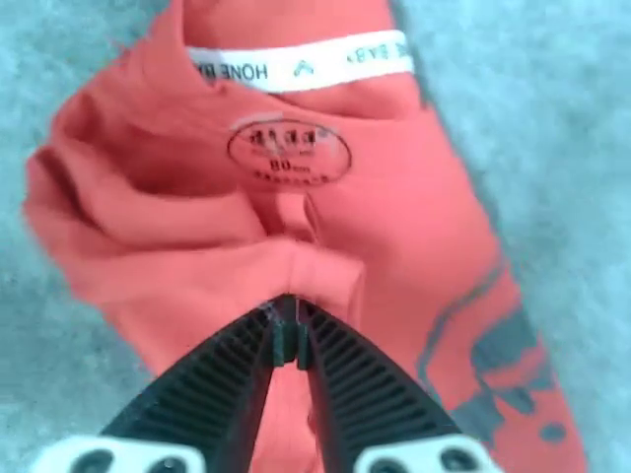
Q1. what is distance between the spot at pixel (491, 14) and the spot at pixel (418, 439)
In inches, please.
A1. 4.4 in

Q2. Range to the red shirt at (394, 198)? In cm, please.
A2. 12.9 cm

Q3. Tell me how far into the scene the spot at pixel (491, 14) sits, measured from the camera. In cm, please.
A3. 12.3 cm

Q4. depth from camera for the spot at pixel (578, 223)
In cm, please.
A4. 14.7 cm

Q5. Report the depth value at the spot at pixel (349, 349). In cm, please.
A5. 10.8 cm

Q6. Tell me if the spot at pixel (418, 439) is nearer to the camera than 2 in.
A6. no

